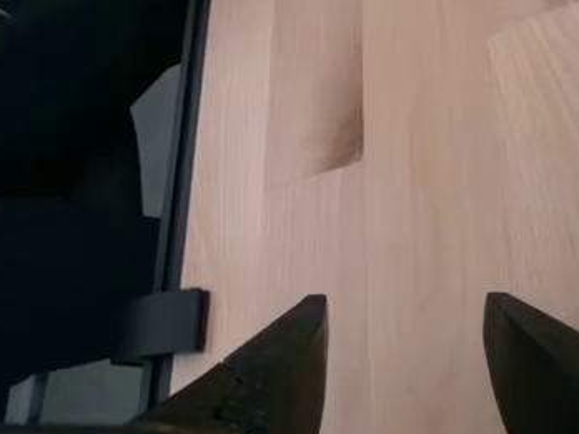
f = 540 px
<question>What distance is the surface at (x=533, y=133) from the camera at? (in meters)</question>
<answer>0.146 m</answer>
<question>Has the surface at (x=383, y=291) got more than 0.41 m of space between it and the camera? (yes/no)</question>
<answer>no</answer>
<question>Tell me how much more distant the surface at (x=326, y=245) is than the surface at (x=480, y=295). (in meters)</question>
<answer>0.040 m</answer>
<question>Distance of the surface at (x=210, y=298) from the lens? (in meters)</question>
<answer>0.213 m</answer>
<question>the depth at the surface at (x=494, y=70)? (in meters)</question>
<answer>0.160 m</answer>
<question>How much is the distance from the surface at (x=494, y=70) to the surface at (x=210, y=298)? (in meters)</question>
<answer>0.132 m</answer>
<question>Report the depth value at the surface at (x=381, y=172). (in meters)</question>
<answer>0.177 m</answer>
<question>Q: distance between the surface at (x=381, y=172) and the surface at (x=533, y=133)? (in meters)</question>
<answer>0.050 m</answer>
